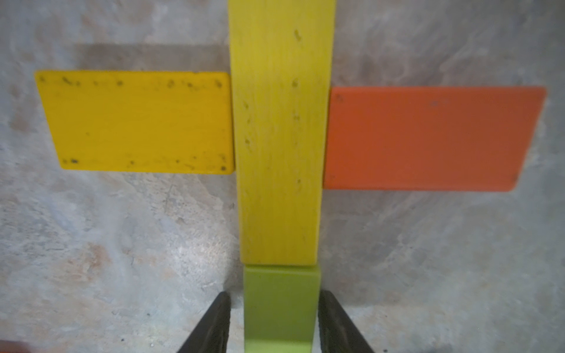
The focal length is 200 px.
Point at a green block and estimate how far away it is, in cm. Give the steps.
Location: (281, 289)
Edges: (244, 309), (316, 309)
Apparent size = 316 − 244 = 72 px
True size ≈ 2.9 cm
Depth = focal length × true size ÷ apparent size = 200 × 2.9 ÷ 72 = 8.1 cm
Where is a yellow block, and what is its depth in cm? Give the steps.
Location: (128, 121)
Edges: (47, 121), (232, 123)
Apparent size = √((232 − 47)² + (123 − 121)²) = 185 px
True size ≈ 6.1 cm
Depth = focal length × true size ÷ apparent size = 200 × 6.1 ÷ 185 = 6.6 cm
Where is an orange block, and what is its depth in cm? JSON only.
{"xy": [410, 137], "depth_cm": 6.1}
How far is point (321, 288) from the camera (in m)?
0.096
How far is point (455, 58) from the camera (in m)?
0.068
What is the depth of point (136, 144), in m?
0.066
